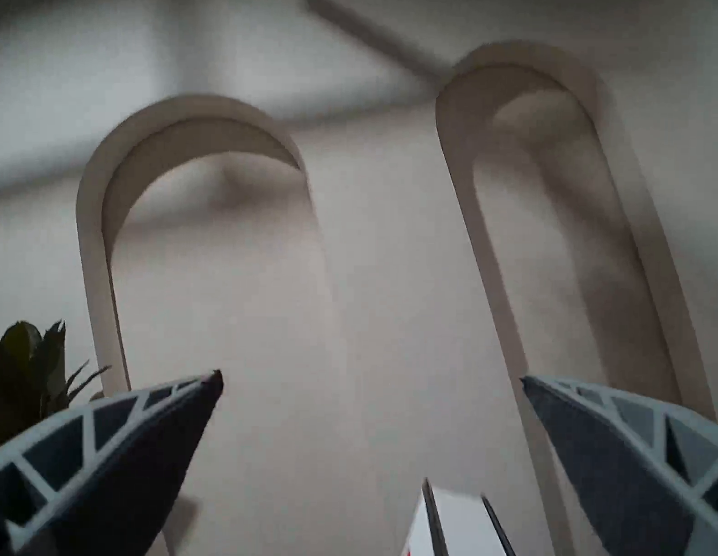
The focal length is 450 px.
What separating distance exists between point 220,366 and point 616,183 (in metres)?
1.772

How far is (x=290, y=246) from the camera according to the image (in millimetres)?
1665

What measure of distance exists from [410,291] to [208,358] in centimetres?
76.0

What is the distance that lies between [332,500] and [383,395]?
1.523 ft

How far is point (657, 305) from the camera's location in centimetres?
172.1

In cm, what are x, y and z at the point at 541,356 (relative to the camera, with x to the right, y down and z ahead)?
(70.7, 31.0, 168.7)

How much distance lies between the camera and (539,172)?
5.881ft

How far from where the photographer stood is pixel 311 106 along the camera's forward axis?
1.550 meters

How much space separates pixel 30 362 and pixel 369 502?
1.172 meters

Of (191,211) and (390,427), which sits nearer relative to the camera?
(390,427)

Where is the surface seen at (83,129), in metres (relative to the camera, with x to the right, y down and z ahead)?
(-0.973, -0.514, 1.474)

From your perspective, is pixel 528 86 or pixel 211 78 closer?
pixel 211 78

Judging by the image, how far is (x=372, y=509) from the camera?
1.572 meters

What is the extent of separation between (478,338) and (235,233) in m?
0.958

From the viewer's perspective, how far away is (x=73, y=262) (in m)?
1.415

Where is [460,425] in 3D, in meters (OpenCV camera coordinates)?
(0.332, 0.489, 1.445)

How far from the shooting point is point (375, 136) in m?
1.553

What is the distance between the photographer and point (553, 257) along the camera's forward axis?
68.69 inches

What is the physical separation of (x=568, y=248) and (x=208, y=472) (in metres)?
1.621

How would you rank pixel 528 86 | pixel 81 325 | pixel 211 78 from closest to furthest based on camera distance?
pixel 81 325 → pixel 211 78 → pixel 528 86

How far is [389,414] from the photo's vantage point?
1.435 meters

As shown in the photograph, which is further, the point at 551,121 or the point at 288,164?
the point at 551,121

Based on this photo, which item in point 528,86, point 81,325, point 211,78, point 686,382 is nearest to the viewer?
point 81,325
